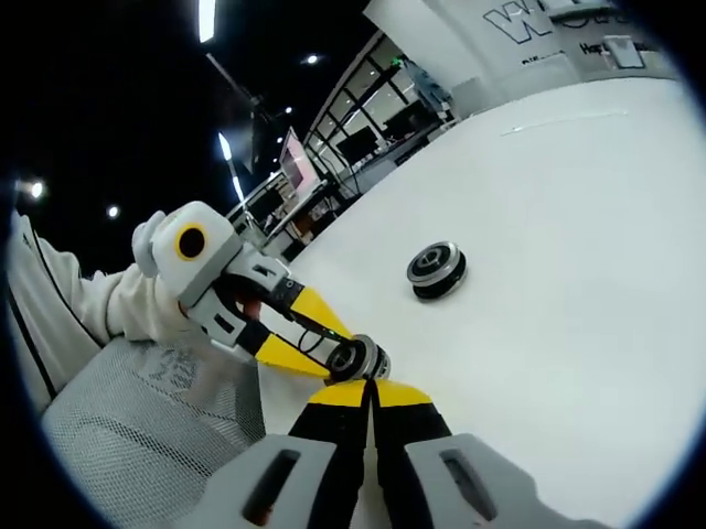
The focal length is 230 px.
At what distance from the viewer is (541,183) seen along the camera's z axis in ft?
0.534

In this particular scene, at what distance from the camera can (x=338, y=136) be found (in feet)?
15.045

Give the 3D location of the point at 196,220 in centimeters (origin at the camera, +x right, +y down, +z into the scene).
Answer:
(-11.9, -3.5, 13.2)

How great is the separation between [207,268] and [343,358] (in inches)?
4.61

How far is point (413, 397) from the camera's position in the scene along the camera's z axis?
84 mm

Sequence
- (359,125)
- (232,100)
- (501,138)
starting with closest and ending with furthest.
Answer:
1. (501,138)
2. (232,100)
3. (359,125)

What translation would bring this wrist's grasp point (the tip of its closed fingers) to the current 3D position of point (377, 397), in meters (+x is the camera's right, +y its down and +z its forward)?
(0.001, -0.009, -0.039)

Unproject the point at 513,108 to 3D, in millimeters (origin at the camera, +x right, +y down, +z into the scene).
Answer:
(486, -532, 509)

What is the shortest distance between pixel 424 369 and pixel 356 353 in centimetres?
4.1

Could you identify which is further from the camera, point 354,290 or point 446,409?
point 354,290

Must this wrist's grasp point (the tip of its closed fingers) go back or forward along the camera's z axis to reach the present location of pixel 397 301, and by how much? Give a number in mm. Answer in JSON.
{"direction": "forward", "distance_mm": 58}

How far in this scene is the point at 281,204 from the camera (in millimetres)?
3568

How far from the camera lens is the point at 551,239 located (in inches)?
4.56

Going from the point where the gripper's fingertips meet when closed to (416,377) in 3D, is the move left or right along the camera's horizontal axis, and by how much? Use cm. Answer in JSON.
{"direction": "right", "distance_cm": 2.4}

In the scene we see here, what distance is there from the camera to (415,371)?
4.73 inches

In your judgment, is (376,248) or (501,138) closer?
(376,248)

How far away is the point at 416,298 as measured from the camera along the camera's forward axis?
171 mm

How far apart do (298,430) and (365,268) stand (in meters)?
0.225

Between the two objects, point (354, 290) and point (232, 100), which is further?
point (232, 100)

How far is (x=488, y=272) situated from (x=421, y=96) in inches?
104.67

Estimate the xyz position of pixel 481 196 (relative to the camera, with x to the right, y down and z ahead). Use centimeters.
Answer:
(12.6, -8.0, 22.2)

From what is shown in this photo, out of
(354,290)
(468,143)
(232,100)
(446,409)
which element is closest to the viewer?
(446,409)

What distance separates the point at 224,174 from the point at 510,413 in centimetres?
510.2

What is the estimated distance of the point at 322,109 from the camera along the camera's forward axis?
12.843ft

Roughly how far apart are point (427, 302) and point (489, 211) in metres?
0.112

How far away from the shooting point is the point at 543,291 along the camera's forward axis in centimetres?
9.8

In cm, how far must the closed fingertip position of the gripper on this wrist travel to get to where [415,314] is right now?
5.5
